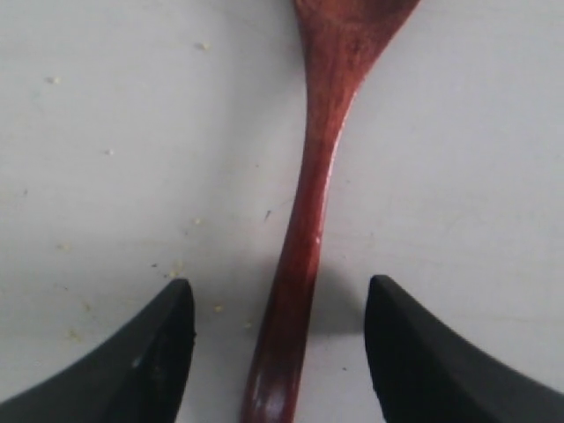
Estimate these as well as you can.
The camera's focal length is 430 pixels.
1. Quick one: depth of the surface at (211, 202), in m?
0.128 metres
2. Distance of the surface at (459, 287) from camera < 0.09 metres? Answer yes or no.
no
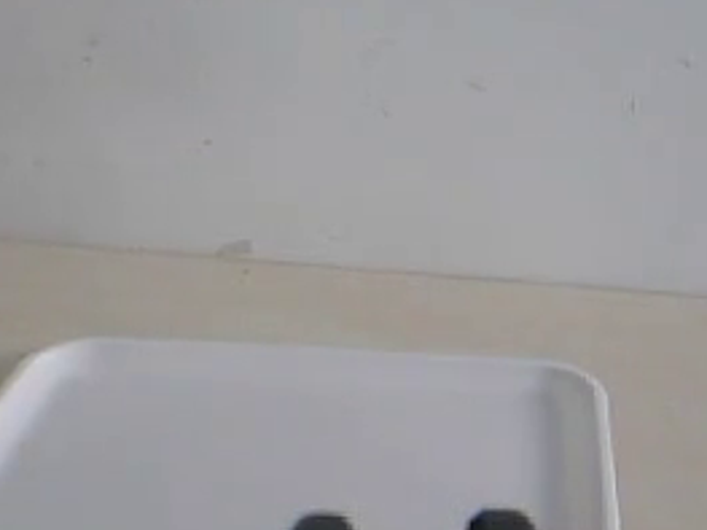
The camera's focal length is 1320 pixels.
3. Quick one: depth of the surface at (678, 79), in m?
0.638 metres
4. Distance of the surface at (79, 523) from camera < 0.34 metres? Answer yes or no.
no
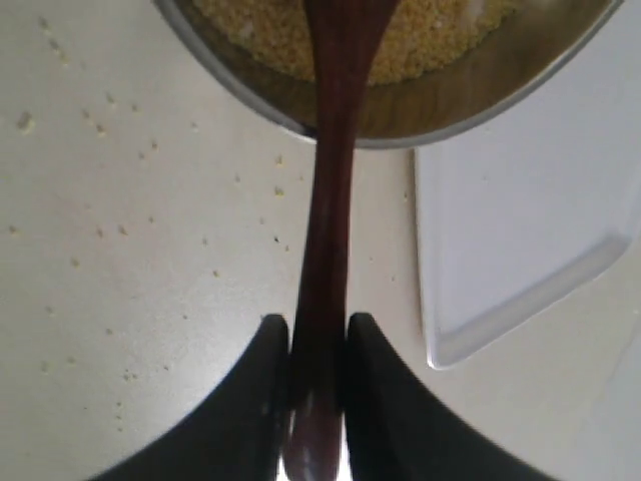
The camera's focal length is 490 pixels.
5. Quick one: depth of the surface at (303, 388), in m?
0.105 metres
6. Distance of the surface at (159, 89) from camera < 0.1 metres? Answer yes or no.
no
